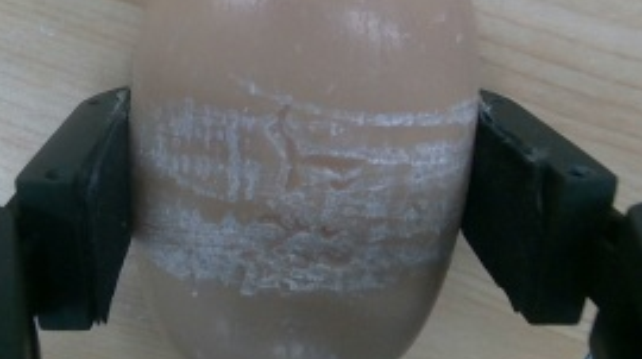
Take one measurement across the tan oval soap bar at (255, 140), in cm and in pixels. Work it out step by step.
Real size ≈ 4.7 cm
Endpoints: (134, 140), (471, 140)
Size in the image = 471 - 134 = 337 px
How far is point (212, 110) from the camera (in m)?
0.065
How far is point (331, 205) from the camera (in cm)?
6.8
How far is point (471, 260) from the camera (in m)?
0.114
